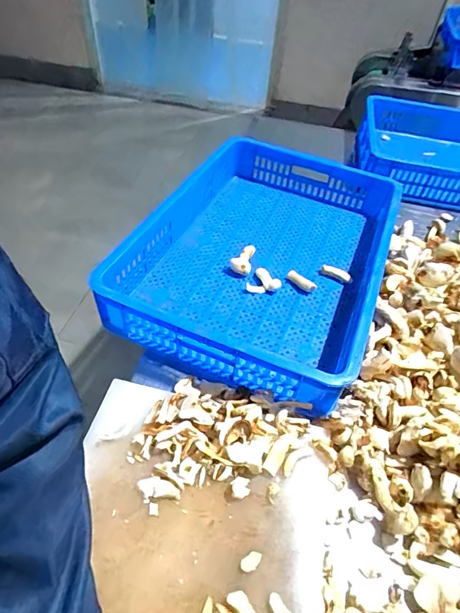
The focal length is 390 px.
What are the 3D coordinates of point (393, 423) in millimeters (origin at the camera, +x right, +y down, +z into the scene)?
(225, 162, 539)

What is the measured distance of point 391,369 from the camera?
0.585 meters

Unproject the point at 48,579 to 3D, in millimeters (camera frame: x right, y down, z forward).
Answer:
(-132, 199, 285)

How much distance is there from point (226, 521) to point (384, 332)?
0.369m

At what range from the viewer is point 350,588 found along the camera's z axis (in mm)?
440

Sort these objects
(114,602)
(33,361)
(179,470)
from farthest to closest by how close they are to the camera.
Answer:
(179,470) → (114,602) → (33,361)

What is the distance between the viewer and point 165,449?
0.493 meters

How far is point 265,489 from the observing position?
0.479 m

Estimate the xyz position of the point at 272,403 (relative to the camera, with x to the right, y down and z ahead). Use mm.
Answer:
(59, 136, 546)

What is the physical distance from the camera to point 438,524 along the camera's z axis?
0.457 m

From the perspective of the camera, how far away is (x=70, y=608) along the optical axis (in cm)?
29.1

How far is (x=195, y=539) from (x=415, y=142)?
3.665 ft

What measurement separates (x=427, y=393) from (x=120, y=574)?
46.1 centimetres

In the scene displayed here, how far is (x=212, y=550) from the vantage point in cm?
43.6

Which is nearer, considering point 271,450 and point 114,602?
point 114,602

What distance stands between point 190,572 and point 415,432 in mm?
317

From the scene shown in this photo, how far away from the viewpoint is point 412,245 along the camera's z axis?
30.60 inches

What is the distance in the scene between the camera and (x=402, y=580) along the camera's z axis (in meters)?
0.446

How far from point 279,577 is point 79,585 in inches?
8.76

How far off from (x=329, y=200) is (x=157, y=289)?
1.530 feet

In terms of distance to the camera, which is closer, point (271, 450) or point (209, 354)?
point (271, 450)

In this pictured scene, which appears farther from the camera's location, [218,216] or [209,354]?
[218,216]

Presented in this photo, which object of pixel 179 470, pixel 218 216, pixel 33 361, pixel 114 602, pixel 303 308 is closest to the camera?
pixel 33 361
